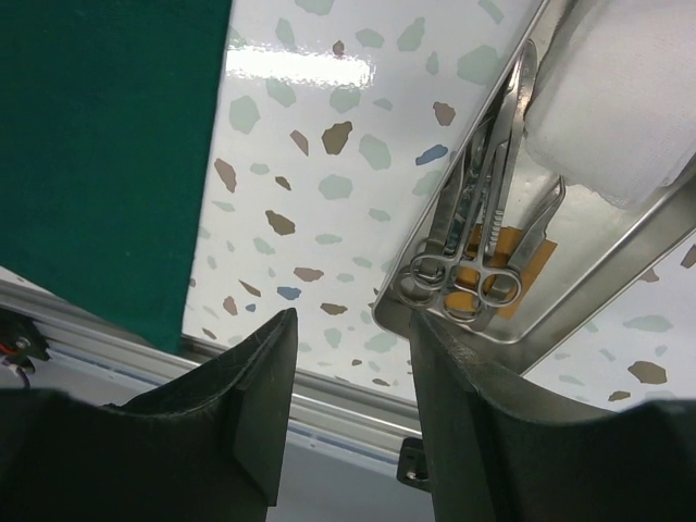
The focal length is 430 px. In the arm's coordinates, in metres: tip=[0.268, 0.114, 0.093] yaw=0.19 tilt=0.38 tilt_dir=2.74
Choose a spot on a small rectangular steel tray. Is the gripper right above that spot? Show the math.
Small rectangular steel tray: at (607, 244)
Where the gripper would land: (409, 201)
Gap right in the picture ≈ 0.094 m
Gap up in the picture ≈ -0.005 m
Picture right, in the arm's axes = (cos(yaw), sin(yaw)) = (cos(0.19), sin(0.19)) = (0.982, 0.189)
Picture up, in the arm's axes = (-sin(yaw), cos(yaw)) = (-0.189, 0.982)
Move = gap right × picture right + gap up × picture up = 0.094 × (0.982, 0.189) + (-0.005) × (-0.189, 0.982) = (0.093, 0.013) m
New position = tip + move = (0.268, 0.114) + (0.093, 0.013) = (0.361, 0.127) m
Length of the move = √(0.093² + 0.013²) = 0.094 m
Lined up (within 0.02 m)? 0.094 ≥ 0.02, so no
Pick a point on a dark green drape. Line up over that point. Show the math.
Dark green drape: at (110, 82)
Where the gripper would land: (409, 201)
Gap right in the picture ≈ -0.163 m
Gap up in the picture ≈ 0.046 m
Picture right, in the arm's axes = (cos(yaw), sin(yaw)) = (cos(0.19), sin(0.19)) = (0.982, 0.189)
Picture up, in the arm's axes = (-sin(yaw), cos(yaw)) = (-0.189, 0.982)
Move = gap right × picture right + gap up × picture up = -0.163 × (0.982, 0.189) + 0.046 × (-0.189, 0.982) = (-0.169, 0.014) m
New position = tip + move = (0.268, 0.114) + (-0.169, 0.014) = (0.099, 0.128) m
Length of the move = √((-0.169)² + 0.014²) = 0.170 m
Lined up already (within 0.02 m)? 0.170 ≥ 0.02, so no
